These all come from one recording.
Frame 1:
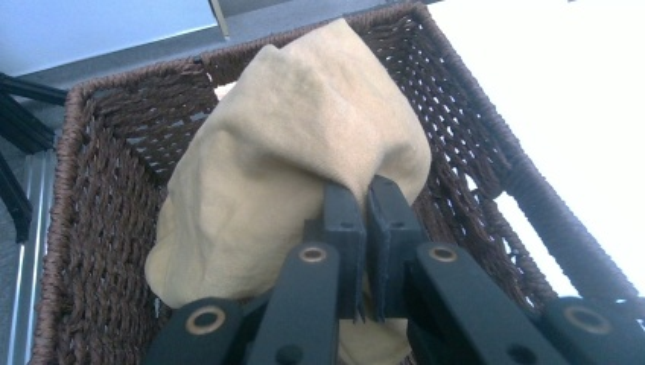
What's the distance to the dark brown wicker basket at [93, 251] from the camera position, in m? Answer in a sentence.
The range from the camera to the dark brown wicker basket at [93, 251] is 0.192 m.

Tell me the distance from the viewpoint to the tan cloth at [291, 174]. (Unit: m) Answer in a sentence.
Seen from the camera, the tan cloth at [291, 174] lies at a depth of 0.106 m.

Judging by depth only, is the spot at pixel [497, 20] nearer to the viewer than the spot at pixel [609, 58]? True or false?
false

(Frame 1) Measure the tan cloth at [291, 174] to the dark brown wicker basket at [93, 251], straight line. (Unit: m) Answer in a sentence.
Between the tan cloth at [291, 174] and the dark brown wicker basket at [93, 251], the distance is 0.158 m.

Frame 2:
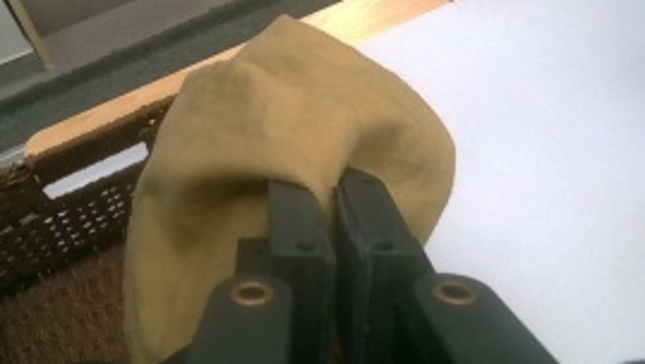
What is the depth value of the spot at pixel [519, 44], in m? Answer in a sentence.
The image puts the spot at pixel [519, 44] at a depth of 0.581 m.

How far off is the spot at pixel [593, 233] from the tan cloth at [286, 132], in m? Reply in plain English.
Straight-line distance, the tan cloth at [286, 132] to the spot at pixel [593, 233]: 0.410 m.

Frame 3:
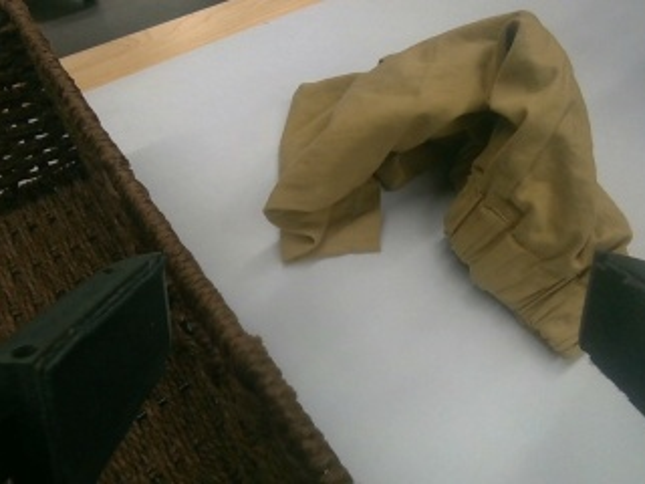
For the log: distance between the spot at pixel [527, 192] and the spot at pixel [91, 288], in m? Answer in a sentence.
Between the spot at pixel [527, 192] and the spot at pixel [91, 288], the distance is 0.203 m.

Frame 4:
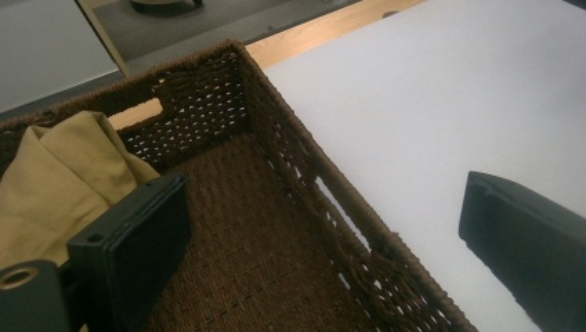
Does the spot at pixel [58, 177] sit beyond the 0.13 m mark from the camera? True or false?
true

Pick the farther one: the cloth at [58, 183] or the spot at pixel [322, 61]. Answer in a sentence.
Of the two, the cloth at [58, 183] and the spot at pixel [322, 61], the farther is the spot at pixel [322, 61].

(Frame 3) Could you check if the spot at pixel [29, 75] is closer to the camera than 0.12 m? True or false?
false

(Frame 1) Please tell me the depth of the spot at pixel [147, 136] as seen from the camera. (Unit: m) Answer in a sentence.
The image puts the spot at pixel [147, 136] at a depth of 0.268 m.

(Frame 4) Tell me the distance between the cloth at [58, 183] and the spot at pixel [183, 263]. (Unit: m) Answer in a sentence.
The Euclidean distance from the cloth at [58, 183] to the spot at pixel [183, 263] measures 0.127 m.

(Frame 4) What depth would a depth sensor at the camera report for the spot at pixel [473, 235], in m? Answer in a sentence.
The estimated depth of the spot at pixel [473, 235] from the camera is 0.087 m.

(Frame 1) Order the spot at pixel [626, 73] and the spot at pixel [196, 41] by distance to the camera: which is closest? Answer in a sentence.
Comparing the spot at pixel [626, 73] and the spot at pixel [196, 41], the smaller distance from the camera belongs to the spot at pixel [626, 73].

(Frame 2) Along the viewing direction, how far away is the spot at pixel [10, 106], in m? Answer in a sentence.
The depth of the spot at pixel [10, 106] is 1.345 m.

